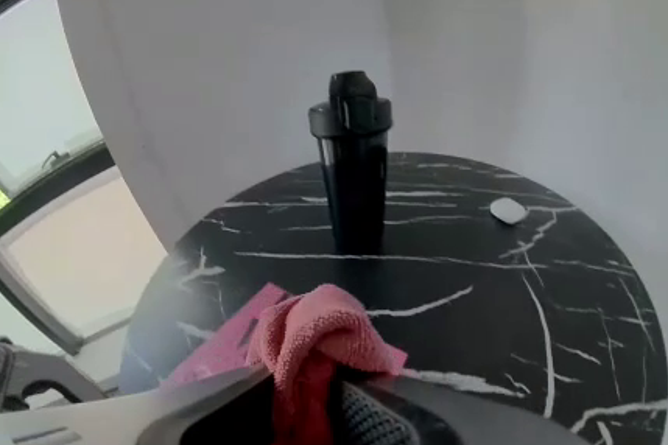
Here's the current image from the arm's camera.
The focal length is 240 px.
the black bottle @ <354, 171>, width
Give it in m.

0.072

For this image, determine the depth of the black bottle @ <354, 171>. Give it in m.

0.243

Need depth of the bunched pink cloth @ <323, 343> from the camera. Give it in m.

0.090

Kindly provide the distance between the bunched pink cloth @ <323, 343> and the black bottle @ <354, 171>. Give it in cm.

20.2

